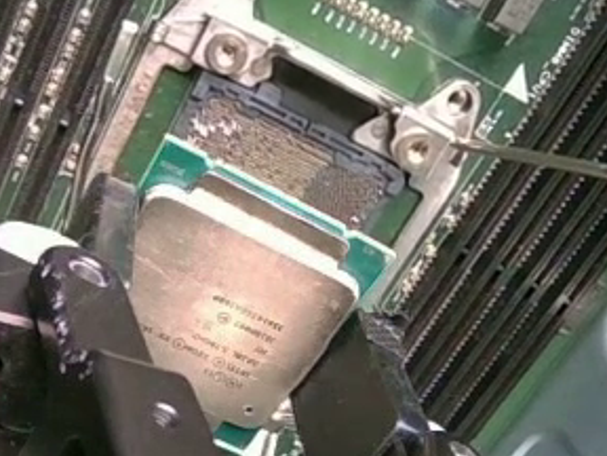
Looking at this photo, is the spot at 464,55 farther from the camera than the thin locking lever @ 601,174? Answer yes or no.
Yes.
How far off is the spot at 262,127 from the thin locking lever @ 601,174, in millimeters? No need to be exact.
About 69 millimetres.
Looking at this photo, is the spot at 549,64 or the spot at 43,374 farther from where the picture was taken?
The spot at 549,64.
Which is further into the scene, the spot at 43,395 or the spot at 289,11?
The spot at 289,11.
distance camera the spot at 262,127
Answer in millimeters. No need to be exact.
About 183 millimetres.
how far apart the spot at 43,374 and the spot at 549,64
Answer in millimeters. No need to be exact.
About 133 millimetres.
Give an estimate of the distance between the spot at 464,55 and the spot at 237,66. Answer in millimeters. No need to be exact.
About 49 millimetres.
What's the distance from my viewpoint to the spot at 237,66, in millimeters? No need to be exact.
About 174 millimetres.
